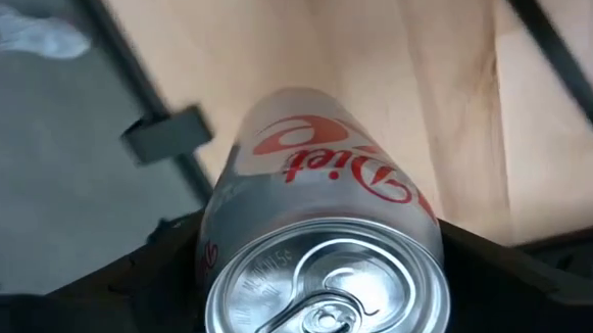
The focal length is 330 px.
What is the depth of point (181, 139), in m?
0.214
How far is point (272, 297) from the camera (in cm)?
7.2
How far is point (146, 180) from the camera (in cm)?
97.8
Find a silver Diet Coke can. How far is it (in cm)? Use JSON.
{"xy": [316, 187], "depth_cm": 7.1}
